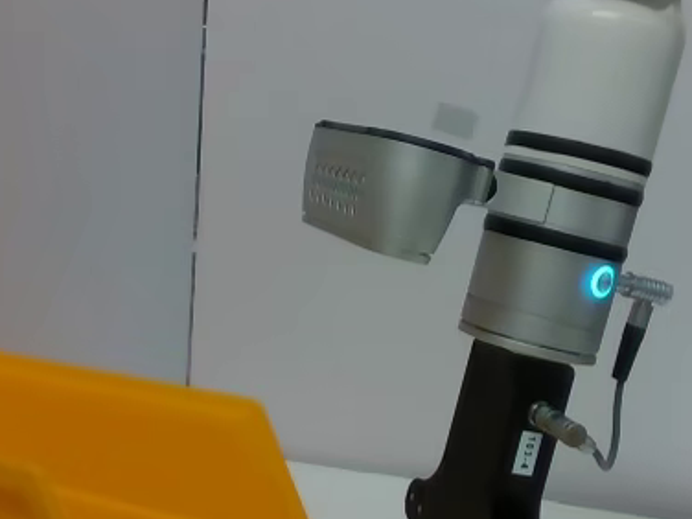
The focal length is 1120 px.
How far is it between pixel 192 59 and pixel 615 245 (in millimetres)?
480

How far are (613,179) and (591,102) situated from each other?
0.031m

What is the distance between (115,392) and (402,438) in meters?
0.344

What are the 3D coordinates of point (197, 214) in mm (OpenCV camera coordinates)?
(-114, -35, 864)

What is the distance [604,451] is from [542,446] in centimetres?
36.8

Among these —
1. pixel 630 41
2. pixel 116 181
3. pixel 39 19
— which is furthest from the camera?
pixel 116 181

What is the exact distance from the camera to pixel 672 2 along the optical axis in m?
0.453

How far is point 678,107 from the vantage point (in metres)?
0.761

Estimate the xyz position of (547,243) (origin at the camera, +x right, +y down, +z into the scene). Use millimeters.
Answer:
(78, -6, 434)

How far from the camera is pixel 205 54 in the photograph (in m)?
0.851

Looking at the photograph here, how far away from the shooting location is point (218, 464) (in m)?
0.504

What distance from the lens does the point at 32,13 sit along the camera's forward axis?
0.653 m

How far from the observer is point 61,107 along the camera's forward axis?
0.689 meters

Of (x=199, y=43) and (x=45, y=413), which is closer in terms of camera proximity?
(x=45, y=413)

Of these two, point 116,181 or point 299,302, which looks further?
point 299,302

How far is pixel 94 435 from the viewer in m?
0.538

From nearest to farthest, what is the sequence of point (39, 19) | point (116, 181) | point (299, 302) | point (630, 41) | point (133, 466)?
point (630, 41)
point (133, 466)
point (39, 19)
point (116, 181)
point (299, 302)

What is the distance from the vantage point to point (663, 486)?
0.782m

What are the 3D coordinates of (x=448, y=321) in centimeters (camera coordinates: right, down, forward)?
(7.5, 4.5, 81.7)

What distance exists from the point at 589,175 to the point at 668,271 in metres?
0.365

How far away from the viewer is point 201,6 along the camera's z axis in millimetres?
845

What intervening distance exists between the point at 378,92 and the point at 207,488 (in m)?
0.392
